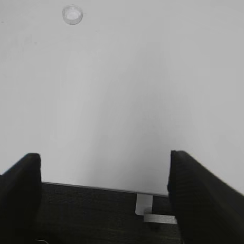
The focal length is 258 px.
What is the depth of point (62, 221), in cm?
97.8
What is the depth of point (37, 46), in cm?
38.7
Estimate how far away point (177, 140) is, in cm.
33.9
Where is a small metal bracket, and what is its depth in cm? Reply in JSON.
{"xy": [145, 206], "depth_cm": 94.7}
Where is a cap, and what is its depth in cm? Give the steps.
Pixel: (72, 14)
Opposite edges: (62, 15), (82, 15)
Size in the image = 82 - 62 = 20 px
Real size ~ 3.1 cm
Depth = focal length * real size / size in the image = 258 * 3.1 / 20 = 40.0 cm
